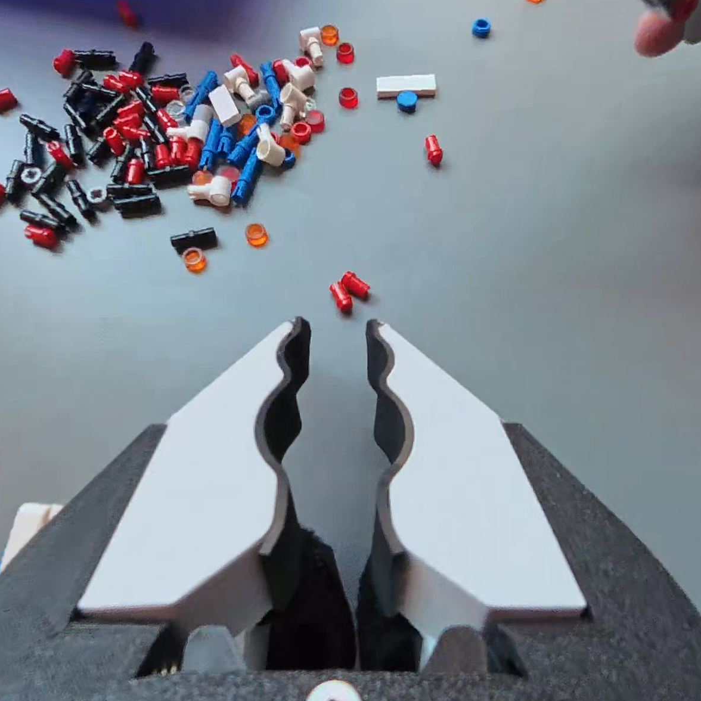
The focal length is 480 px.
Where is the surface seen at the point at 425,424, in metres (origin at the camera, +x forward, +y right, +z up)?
(0.096, 0.015, -0.015)

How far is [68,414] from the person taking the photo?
156 millimetres

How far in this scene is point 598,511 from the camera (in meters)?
0.077

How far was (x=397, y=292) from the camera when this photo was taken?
0.173 meters

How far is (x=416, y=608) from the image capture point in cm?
7.0

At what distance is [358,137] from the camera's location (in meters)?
0.199

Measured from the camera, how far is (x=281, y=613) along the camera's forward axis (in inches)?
4.94

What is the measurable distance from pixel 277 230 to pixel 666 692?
166 millimetres

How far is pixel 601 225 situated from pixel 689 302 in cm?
4.1

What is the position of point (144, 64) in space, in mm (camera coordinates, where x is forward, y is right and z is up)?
(209, -87, 119)

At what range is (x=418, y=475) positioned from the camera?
0.083 meters

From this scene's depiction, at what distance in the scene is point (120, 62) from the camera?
213 millimetres

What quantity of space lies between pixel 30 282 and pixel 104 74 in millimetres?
100

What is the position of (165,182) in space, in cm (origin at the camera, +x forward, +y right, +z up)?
(18.9, -7.2, 6.4)

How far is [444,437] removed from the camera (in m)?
0.092
